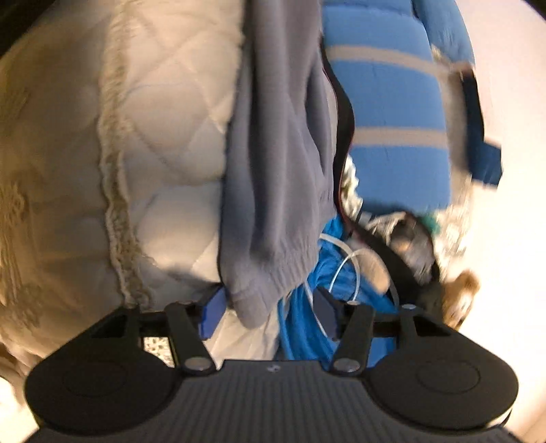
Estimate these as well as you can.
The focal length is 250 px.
Q: Let me know the depth of the surface at (445, 261). Give it in cm. Roughly is fine. Digits only.
A: 53
Q: How far is the surface at (463, 162) located from the surface at (106, 275) in cm? Roughly is fine. Digits only.
A: 81
Q: Estimate how far from the lens the surface at (463, 162) is. Give it in cm. Roughly is fine. Digits only.
A: 55
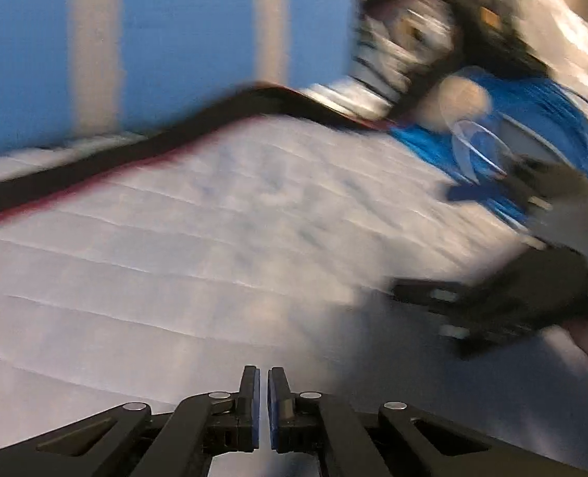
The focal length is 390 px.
Q: Let me know the depth of the surface at (514, 73). Give it in cm. Roughly is fine. Digits only.
A: 50
Q: How far is the surface at (550, 107) located from the surface at (367, 140) in cm? Roughly is fine. Digits only.
A: 32
Q: Estimate how far from the lens the surface at (58, 447) is. Give it in cm. Roughly is fine. Digits only.
A: 6
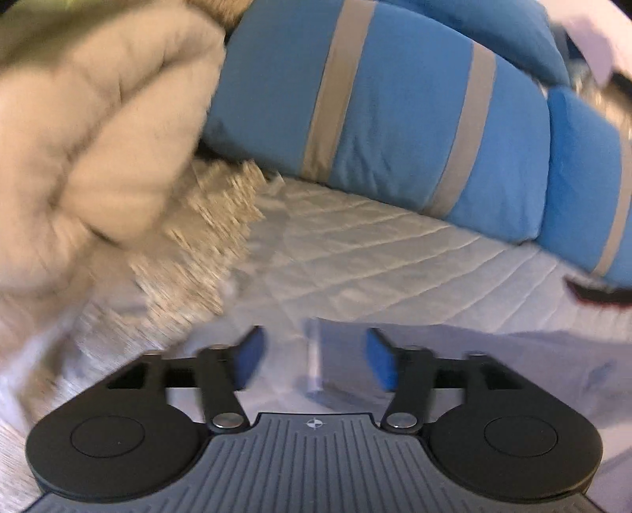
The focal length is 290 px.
Q: Let me know the depth of the surface at (194, 314). Give it in cm. Roughly is fine. Digits only.
A: 21
Q: How far is the surface at (509, 251) located from the surface at (460, 306) in cm? Roughly is fine. Digits only.
A: 19
Q: Estimate how far from the lens the surface at (175, 169) is. Give it in cm. Roughly is fine. Digits only.
A: 29
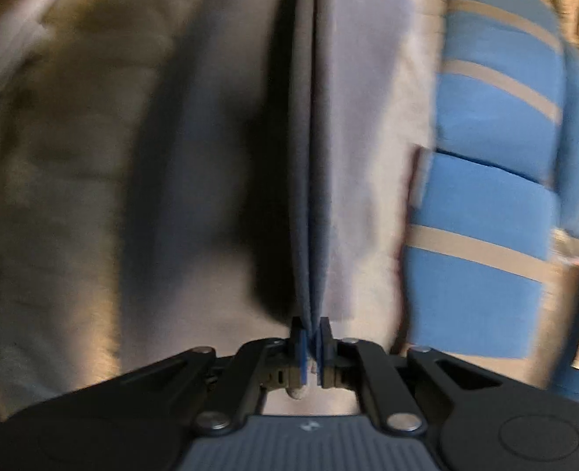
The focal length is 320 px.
Q: Let me know the depth of the surface at (513, 92). Give it in cm. Roughly is fine. Digits only.
A: 53
Q: How far is the surface at (437, 97) located from the surface at (386, 150) in cm? Roughly is fine. Digits only.
A: 27
Q: Estimate how far from the lens the surface at (433, 266) is. Give it in cm. Roughly is fine. Digits only.
A: 54
